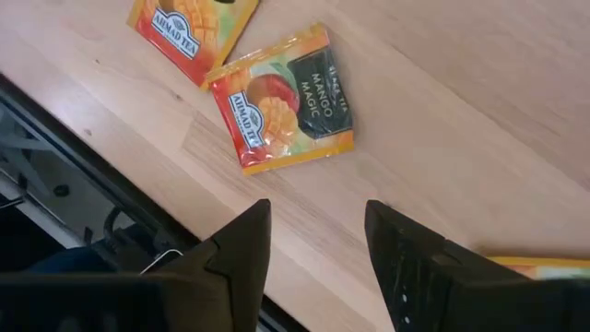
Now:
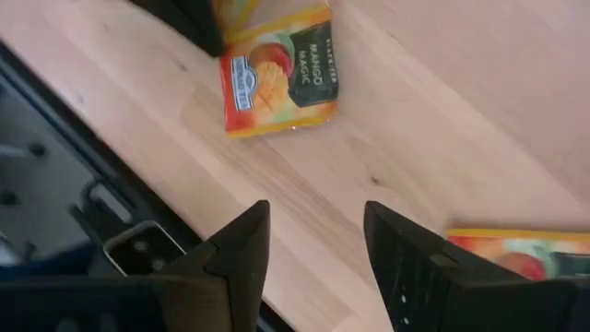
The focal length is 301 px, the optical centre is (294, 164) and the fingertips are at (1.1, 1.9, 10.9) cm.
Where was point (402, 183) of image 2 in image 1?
[420, 209]
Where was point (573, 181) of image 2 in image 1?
out of view
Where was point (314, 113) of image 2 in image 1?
[330, 144]
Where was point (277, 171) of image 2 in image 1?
[290, 200]
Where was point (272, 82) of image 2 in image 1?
[279, 118]
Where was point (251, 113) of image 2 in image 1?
[264, 150]
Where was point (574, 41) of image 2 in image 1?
out of view
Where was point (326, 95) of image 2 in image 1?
[339, 124]
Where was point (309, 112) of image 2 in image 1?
[324, 143]
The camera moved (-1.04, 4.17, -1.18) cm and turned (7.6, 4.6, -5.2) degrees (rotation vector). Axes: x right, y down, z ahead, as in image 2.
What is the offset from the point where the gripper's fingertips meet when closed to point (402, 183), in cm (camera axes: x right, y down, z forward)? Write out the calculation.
In image 1: (420, 209)
Lens distortion: small
With the camera's turn undone = (420, 209) rotated by (-7.6, -4.6, 5.2) degrees = (390, 259)
Parallax in y = 259 − 183 = 76 px
Pixels from centre = 259 − 164 = 95 px
Depth = (focal length × move down − pixels from centre × move ahead) / parallax = (301 × 4.17 − 95 × (-1.18)) / 76 = (1255.17 − (-112.1)) / 76 = 1367.27 / 76 = 18.0 cm
Right of the camera = (x − centre x) × depth / focal length = (402 − 294) × 18.0 / 301 = 6.5 cm
Down from the camera = (y − centre y) × depth / focal length = (183 − 164) × 18.0 / 301 = 1.1 cm
Offset = (right, down, depth) − fingertips = (6.5, 1.1, 18.0) − (1.1, 1.9, 10.9) = (5.4, -0.8, 7.1) cm
Between the fingers? no
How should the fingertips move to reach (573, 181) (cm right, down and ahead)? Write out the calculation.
In image 1: out of view, so can't triangulate
Depth ≈ 15.0 cm
Right of the camera ≈ 14.1 cm
Down from the camera ≈ 0.9 cm
Offset = (right, down, depth) − fingertips = (14.1, 0.9, 15.0) − (1.1, 1.9, 10.9) = (13.0, -1.0, 4.1) cm
Between the fingers? no
